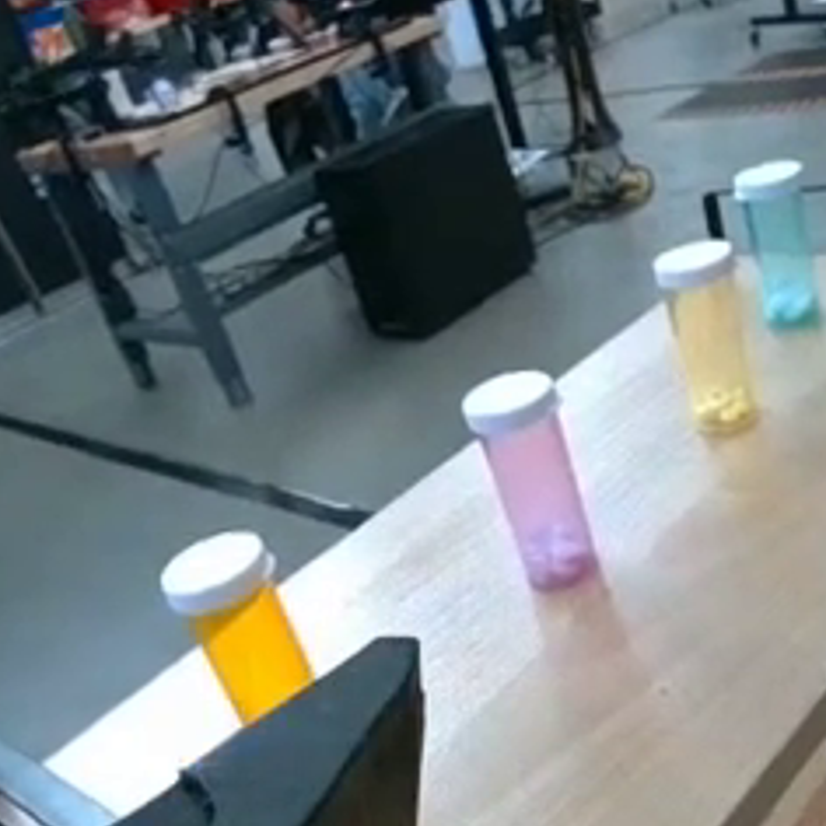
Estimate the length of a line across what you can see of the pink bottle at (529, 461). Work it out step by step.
Actual size ≈ 6.4 cm
Edges: (501, 375), (569, 581)
Apparent size = √((569 - 501)² + (581 - 375)²) = 217 px
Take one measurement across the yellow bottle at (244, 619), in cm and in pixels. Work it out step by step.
Actual size ≈ 2.1 cm
Edges: (204, 645), (278, 599)
Apparent size = √((278 - 204)² + (645 - 599)²) = 87 px
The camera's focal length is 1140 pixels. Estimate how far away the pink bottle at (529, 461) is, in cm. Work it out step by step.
Distance = focal length · actual size / apparent size = 1140 · 6.4 / 217 = 33.6 cm
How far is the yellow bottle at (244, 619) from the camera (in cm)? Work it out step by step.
Distance = focal length · actual size / apparent size = 1140 · 2.1 / 87 = 27.5 cm
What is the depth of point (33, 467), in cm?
351.2
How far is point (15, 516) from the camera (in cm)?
320.4
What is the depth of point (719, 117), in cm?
500.9
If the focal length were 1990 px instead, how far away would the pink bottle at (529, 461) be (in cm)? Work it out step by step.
Distance = focal length · actual size / apparent size = 1990 · 6.4 / 217 = 58.7 cm
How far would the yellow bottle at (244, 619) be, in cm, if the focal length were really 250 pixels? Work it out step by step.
Distance = focal length · actual size / apparent size = 250 · 2.1 / 87 = 6.0 cm
